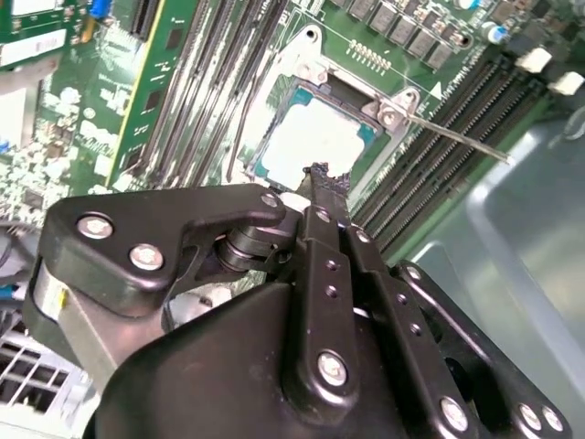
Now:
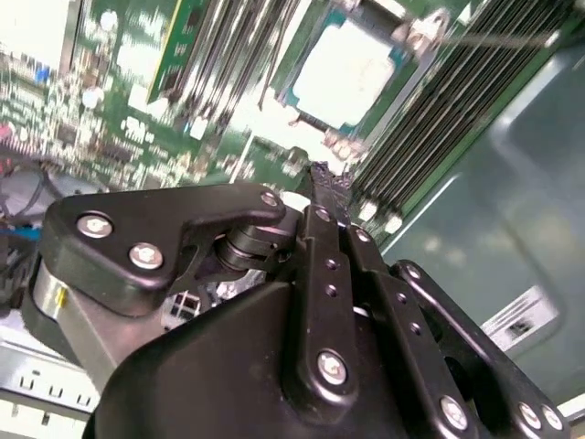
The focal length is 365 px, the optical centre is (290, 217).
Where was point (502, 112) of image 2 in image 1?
[479, 181]
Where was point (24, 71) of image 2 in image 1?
out of view
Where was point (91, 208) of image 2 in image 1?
on the gripper
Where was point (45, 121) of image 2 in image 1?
[11, 187]
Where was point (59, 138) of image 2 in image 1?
[27, 203]
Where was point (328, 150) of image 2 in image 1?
hidden
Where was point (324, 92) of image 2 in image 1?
[294, 166]
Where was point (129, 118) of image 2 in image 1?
[96, 185]
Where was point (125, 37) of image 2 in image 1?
[88, 110]
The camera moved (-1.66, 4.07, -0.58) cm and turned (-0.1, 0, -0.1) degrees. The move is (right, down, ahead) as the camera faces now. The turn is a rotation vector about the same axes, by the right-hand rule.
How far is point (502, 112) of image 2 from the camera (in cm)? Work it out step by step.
Match in image 1: (479, 181)
Lens distortion: small
Without the rotation = (479, 181) rotated by (0.1, 0, 0.1) degrees = (479, 181)
Disparity in y = 181 - 112 = 69 px
Pixels from centre = 181 - 217 = -36 px
Depth = (focal length × move down - pixels from centre × move ahead) / disparity = (365 × 4.07 - (-36) × (-0.58)) / 69 = (1485.55 - 20.88) / 69 = 1464.67 / 69 = 21.2 cm
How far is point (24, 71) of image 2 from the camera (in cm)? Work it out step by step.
Match in image 1: out of view, so can't triangulate
Depth by eye ≈ 20.4 cm
